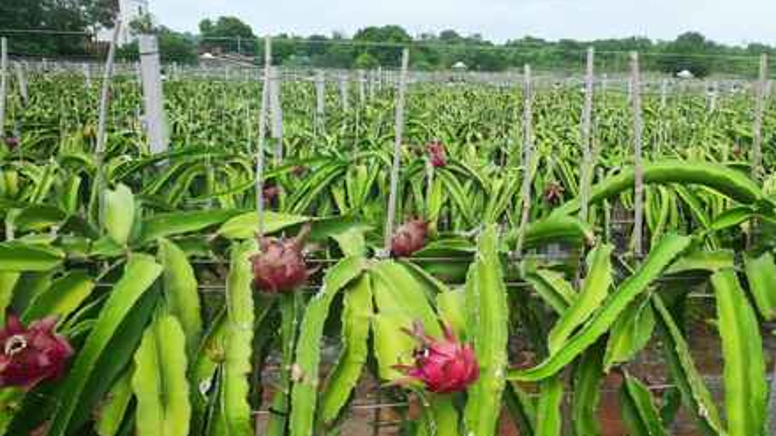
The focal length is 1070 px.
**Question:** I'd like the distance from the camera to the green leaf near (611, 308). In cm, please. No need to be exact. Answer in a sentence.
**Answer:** Looking through the camera, the green leaf near (611, 308) is about 175 centimeters away.

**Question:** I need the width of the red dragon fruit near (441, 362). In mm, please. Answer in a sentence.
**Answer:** The red dragon fruit near (441, 362) is approximately 94 millimeters in width.

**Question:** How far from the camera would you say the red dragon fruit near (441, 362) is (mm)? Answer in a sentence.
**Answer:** Along the camera's viewing axis, the red dragon fruit near (441, 362) is 1671 millimeters out.

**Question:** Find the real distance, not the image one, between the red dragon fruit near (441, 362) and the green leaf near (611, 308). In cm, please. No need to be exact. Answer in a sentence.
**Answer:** The Euclidean distance from the red dragon fruit near (441, 362) to the green leaf near (611, 308) measures 30 centimeters.

